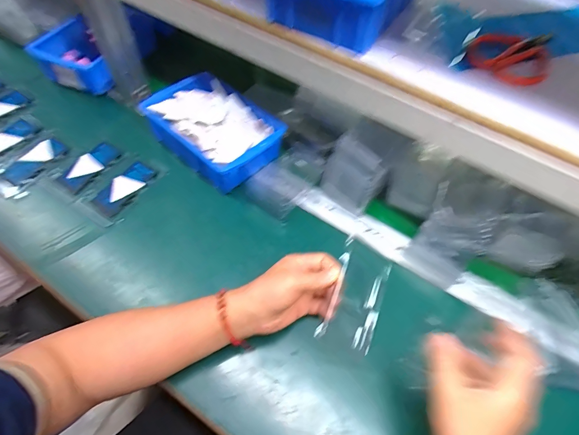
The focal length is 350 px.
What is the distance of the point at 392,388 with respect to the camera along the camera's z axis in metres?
0.410

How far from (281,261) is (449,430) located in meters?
0.223

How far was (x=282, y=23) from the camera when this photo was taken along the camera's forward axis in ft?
1.288

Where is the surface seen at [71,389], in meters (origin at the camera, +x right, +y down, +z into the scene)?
(-0.219, 0.172, 0.354)

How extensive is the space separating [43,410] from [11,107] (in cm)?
55.1

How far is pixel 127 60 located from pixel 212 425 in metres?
0.567

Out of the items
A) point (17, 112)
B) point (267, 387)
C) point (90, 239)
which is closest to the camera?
point (267, 387)

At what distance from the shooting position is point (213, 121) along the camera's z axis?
1.739 ft

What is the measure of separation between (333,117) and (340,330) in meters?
0.321

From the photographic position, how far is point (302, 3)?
36.0cm

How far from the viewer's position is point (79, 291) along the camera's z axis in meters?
0.455

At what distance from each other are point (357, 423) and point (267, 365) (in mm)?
118

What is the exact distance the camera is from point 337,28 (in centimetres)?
35.8

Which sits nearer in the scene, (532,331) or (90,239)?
(532,331)

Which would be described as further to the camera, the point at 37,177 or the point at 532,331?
the point at 37,177

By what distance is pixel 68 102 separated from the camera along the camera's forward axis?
647 mm

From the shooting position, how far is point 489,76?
0.370m

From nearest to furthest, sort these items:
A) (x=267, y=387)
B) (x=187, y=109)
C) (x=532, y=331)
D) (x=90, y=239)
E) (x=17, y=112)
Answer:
(x=267, y=387), (x=532, y=331), (x=90, y=239), (x=187, y=109), (x=17, y=112)

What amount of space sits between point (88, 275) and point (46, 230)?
0.323 feet

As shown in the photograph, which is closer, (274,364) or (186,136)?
(274,364)

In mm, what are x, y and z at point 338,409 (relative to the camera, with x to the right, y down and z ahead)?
(56, 218, 403)

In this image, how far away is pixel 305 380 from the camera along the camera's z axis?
41.6cm

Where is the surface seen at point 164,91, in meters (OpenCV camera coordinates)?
(-0.202, -0.204, 0.573)
